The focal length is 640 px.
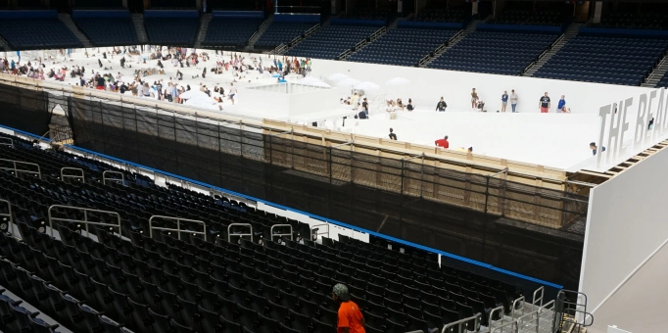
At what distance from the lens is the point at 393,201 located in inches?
612

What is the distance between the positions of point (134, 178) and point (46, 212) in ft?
23.9

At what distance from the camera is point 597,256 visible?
13.0 metres

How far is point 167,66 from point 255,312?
40.7m

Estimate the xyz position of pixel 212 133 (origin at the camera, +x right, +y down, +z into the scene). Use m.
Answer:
(-3.66, -0.98, 19.32)

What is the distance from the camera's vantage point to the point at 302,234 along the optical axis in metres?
16.5

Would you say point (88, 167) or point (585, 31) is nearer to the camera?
point (88, 167)

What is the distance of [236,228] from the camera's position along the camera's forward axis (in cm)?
1532

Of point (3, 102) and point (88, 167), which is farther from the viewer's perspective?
point (3, 102)

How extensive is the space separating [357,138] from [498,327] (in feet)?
23.8

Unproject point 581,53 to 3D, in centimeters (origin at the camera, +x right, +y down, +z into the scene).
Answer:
(1397, -638, 3577)

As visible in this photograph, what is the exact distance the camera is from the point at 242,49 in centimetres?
5275

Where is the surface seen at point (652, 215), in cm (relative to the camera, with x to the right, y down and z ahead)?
(790, 122, 1545)

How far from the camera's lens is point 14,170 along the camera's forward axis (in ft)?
56.7

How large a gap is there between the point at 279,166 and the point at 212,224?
3549mm

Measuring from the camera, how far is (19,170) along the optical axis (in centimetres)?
1771

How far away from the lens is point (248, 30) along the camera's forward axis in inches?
2165

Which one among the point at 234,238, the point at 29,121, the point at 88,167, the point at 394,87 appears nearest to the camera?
the point at 234,238

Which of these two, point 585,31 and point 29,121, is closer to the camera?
point 29,121

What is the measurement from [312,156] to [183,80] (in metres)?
27.8

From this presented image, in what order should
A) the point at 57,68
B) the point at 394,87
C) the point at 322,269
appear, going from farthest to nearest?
the point at 57,68
the point at 394,87
the point at 322,269

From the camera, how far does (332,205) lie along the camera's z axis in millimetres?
16826

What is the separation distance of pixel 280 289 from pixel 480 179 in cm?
578
